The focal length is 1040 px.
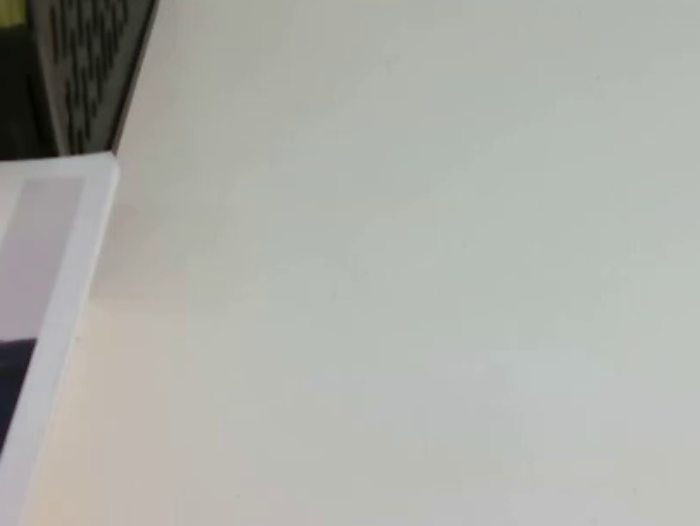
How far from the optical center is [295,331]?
0.350 m

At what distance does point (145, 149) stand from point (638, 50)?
24.2 centimetres

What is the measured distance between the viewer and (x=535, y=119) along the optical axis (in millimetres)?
455

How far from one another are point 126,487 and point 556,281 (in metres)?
0.166

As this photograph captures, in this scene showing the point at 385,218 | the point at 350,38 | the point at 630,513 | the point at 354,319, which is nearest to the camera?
the point at 630,513

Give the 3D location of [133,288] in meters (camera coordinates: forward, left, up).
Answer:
(0.364, 0.074, -0.009)

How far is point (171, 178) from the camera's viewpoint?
0.414 metres

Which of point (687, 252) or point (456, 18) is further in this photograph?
point (456, 18)

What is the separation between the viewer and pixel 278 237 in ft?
1.273

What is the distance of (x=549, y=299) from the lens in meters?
0.366

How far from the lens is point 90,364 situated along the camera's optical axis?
1.105 feet

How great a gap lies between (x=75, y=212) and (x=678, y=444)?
19.7 cm

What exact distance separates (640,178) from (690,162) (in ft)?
0.088

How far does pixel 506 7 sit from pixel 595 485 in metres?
0.301

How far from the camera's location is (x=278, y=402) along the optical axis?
1.070 ft

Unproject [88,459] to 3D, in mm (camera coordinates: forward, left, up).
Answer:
(308, 76, -57)

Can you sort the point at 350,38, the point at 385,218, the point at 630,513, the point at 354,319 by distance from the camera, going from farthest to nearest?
the point at 350,38
the point at 385,218
the point at 354,319
the point at 630,513

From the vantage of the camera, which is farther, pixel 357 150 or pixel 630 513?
pixel 357 150

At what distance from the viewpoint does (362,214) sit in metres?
0.399

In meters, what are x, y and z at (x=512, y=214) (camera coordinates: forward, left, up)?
(0.403, -0.063, 0.019)

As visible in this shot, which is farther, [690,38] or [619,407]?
[690,38]

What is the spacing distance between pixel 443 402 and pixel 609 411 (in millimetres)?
53

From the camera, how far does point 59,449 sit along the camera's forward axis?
0.311 metres
